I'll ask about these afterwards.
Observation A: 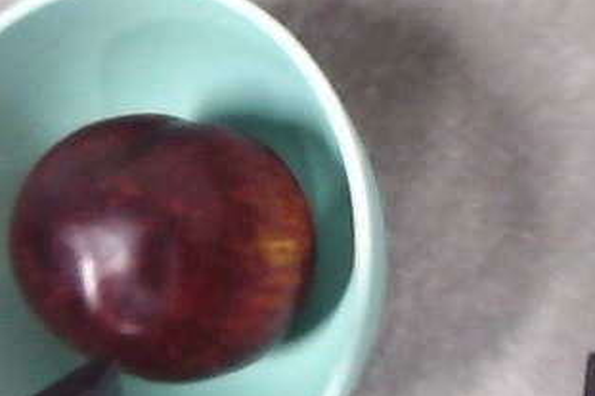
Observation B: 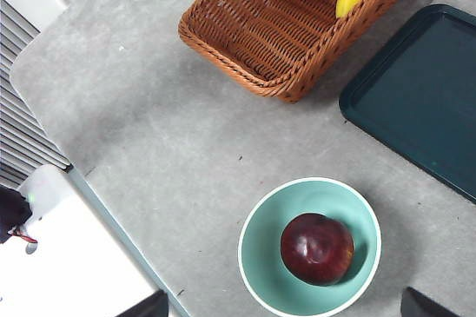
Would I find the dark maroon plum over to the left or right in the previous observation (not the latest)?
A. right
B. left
B
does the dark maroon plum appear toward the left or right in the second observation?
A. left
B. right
B
